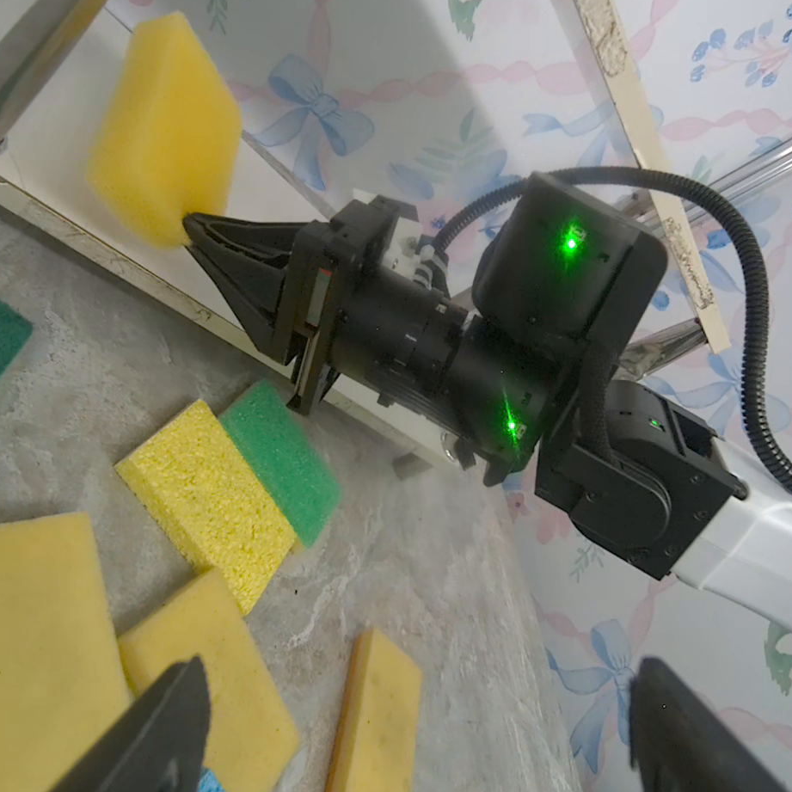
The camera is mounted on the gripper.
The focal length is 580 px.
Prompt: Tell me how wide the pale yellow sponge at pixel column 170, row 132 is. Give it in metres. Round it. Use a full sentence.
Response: The pale yellow sponge at pixel column 170, row 132 measures 0.07 metres across.

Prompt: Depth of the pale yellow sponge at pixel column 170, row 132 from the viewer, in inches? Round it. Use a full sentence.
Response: The pale yellow sponge at pixel column 170, row 132 appears at a camera distance of 12 inches.

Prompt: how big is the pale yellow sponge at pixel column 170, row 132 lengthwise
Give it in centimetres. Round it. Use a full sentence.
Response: The length of the pale yellow sponge at pixel column 170, row 132 is about 11 centimetres.

